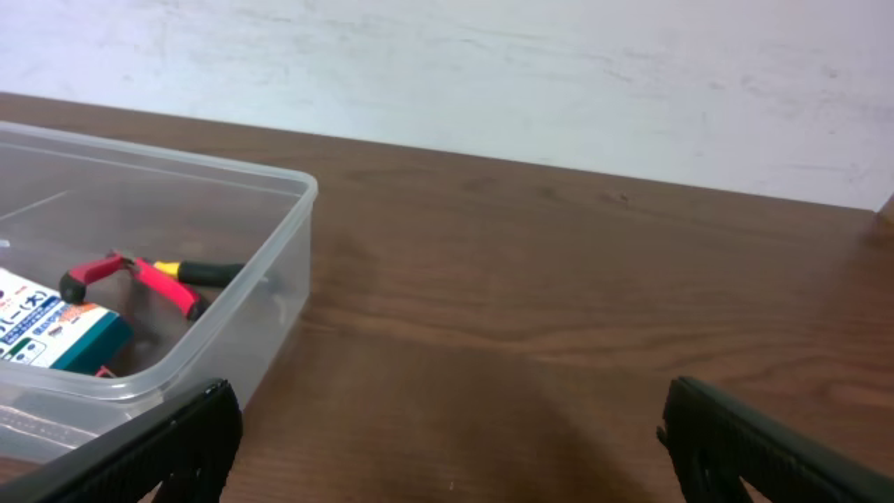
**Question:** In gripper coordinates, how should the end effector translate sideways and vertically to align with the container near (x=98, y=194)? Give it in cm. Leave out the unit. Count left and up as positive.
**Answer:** 26.9, -3.5

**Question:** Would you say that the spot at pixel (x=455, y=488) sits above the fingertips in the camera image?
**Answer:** no

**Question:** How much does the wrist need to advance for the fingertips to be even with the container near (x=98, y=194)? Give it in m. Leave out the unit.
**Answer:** 0.261

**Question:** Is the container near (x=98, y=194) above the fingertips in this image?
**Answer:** yes

